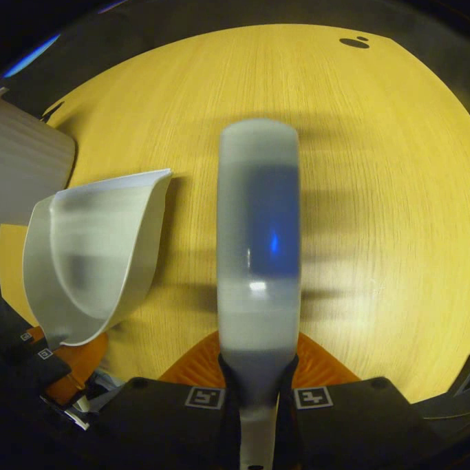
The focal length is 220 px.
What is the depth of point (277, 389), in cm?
9.3
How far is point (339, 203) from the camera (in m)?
0.17
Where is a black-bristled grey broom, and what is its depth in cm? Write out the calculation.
Pixel: (259, 239)
Opposite edges: (217, 299), (299, 299)
Size in the image = 299 − 217 = 82 px
True size ≈ 3.5 cm
Distance from the camera = focal length × true size ÷ size in the image = 220 × 3.5 ÷ 82 = 9.4 cm
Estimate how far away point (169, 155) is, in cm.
20.1
